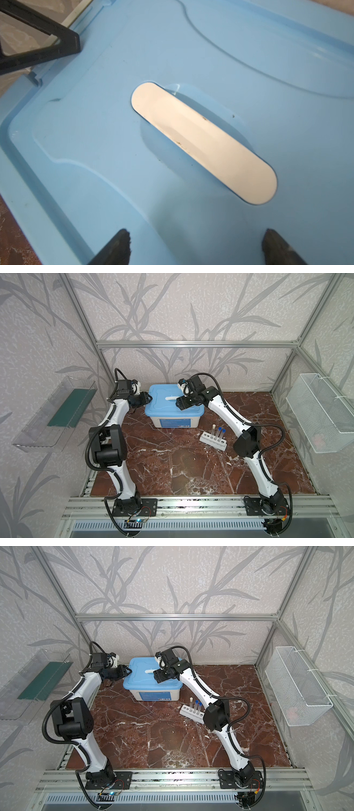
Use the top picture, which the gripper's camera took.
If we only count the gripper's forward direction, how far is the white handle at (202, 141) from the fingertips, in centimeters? Roughly 3.7cm
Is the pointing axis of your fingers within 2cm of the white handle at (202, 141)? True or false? False
